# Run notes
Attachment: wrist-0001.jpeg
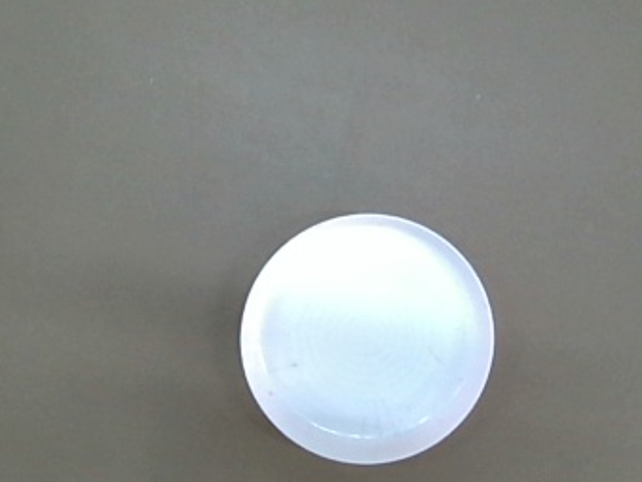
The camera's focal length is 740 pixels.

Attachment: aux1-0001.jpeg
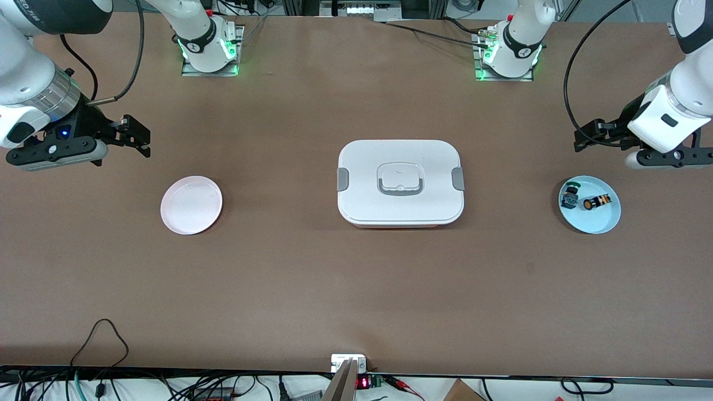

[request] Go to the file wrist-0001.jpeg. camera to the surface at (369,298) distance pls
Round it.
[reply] 21 inches.
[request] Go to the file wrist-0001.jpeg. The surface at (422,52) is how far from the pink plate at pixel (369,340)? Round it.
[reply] 8 inches.
